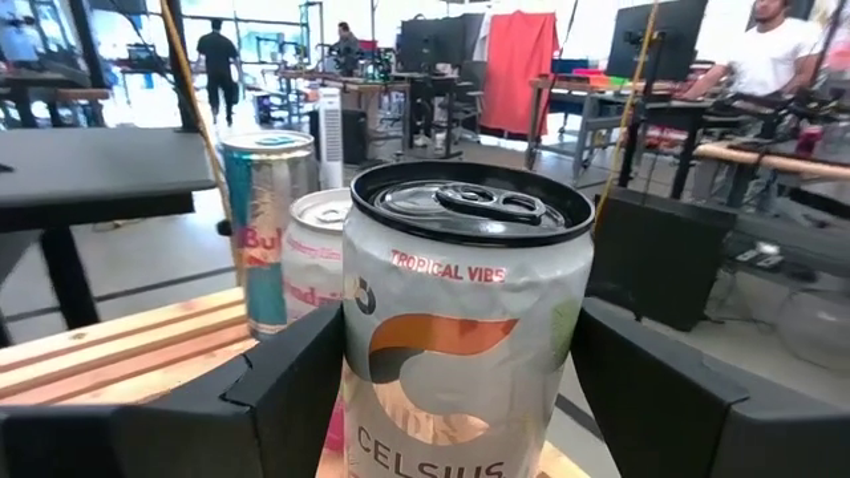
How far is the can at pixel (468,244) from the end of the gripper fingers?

3 centimetres

